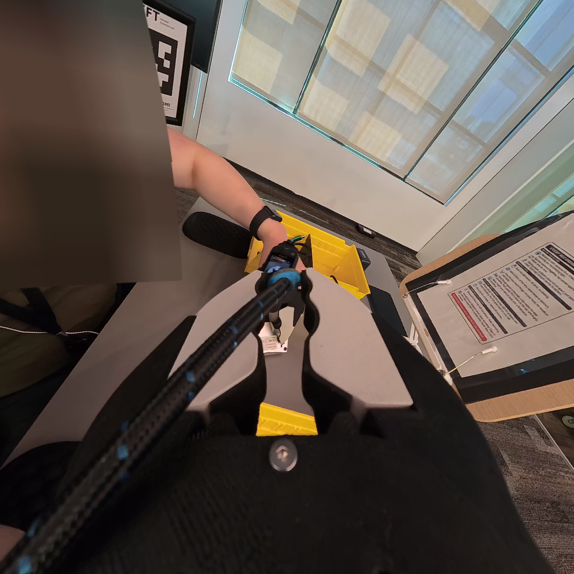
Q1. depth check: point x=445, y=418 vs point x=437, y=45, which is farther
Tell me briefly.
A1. Point x=437, y=45, it's more distant.

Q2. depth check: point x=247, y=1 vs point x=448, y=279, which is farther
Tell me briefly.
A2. Point x=247, y=1, it's more distant.

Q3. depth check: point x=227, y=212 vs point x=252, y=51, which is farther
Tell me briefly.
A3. Point x=252, y=51, it's more distant.

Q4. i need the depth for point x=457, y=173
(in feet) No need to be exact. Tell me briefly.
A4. 10 feet.

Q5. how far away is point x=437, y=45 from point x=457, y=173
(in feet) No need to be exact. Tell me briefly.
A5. Roughly 4 feet.

